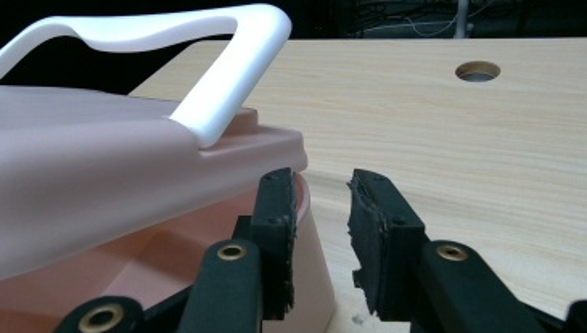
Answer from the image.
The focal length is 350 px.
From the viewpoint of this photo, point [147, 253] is 0.34 m away.
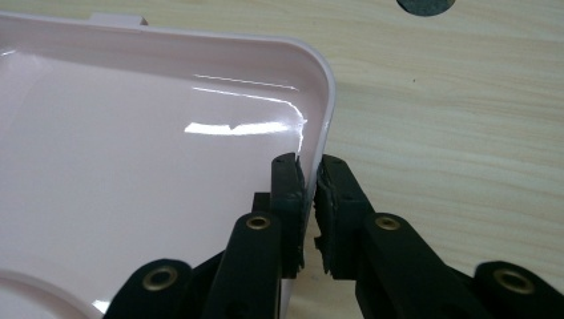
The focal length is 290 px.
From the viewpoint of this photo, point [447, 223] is 0.19 m away.
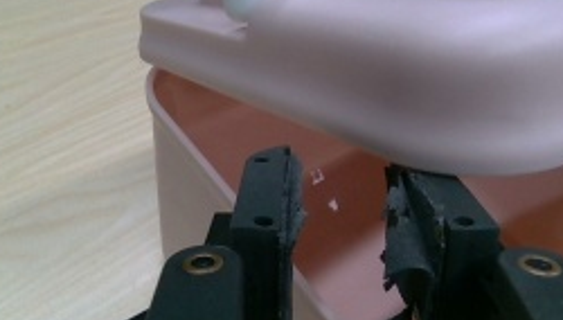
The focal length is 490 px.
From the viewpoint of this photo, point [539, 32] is 0.08 m away.
